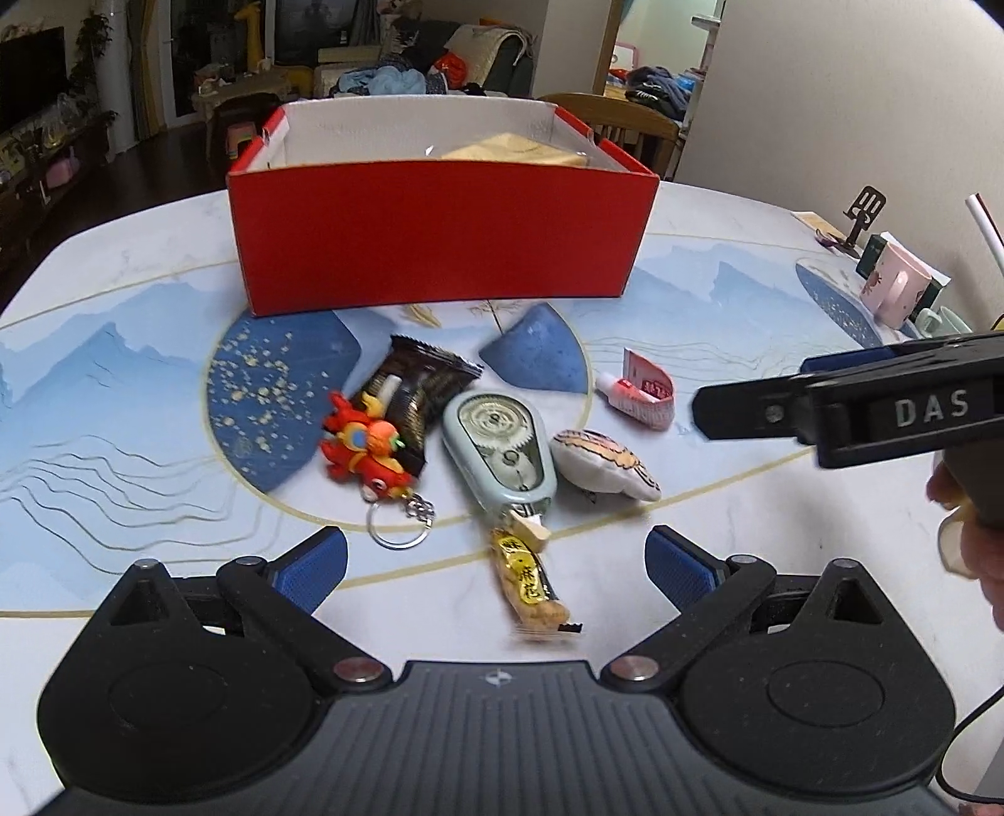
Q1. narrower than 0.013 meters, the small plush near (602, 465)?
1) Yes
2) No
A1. 2) No

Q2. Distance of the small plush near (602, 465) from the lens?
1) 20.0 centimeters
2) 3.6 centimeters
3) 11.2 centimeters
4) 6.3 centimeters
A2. 1) 20.0 centimeters

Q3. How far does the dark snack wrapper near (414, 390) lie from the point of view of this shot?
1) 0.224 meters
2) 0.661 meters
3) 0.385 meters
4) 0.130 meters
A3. 1) 0.224 meters

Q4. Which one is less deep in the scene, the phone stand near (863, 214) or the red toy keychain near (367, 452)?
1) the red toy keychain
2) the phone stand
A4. 1) the red toy keychain

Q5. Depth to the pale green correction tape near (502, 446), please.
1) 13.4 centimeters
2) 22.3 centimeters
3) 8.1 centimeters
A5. 2) 22.3 centimeters

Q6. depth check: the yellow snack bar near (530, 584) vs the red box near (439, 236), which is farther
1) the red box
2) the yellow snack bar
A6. 1) the red box

